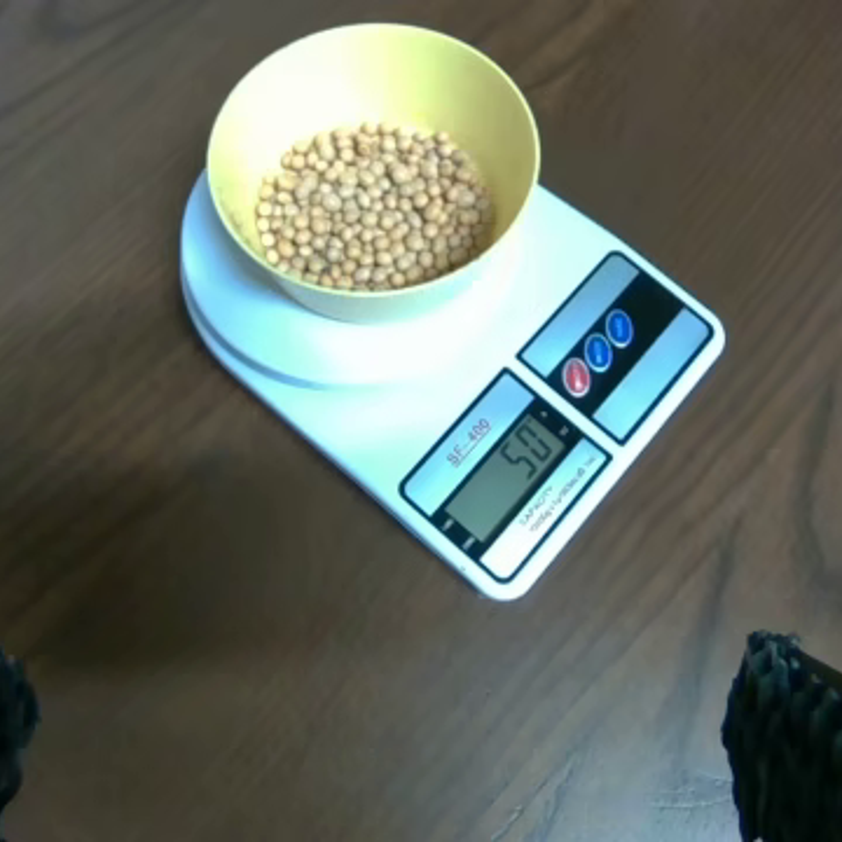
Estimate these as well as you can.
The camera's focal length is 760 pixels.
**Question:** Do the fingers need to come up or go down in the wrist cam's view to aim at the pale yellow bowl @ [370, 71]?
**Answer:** Up

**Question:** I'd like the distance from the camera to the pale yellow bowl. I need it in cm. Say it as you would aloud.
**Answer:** Thirty centimetres

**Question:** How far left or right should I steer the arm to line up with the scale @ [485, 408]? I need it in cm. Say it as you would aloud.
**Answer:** Right by four centimetres

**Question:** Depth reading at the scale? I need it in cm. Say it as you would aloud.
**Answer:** Thirty centimetres

